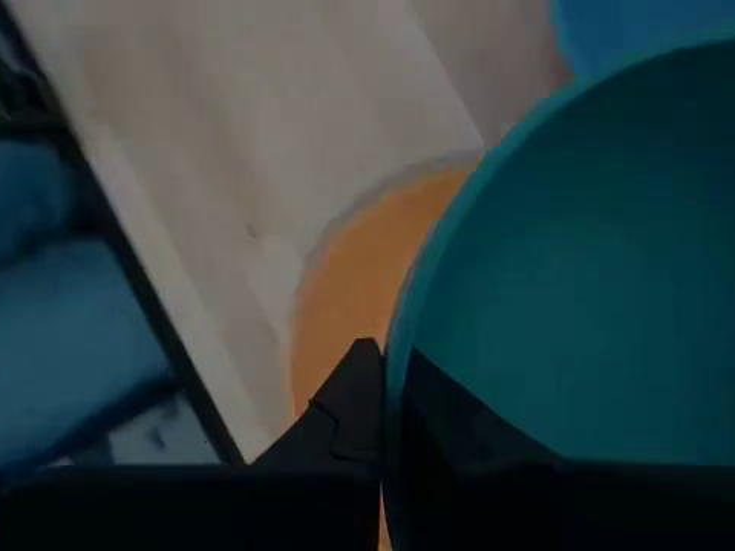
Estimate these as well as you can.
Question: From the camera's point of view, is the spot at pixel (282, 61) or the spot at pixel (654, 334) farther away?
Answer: The spot at pixel (282, 61).

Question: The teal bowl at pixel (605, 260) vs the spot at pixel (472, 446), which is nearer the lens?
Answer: The spot at pixel (472, 446).

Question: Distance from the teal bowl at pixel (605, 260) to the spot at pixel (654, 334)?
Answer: 1.1 inches.

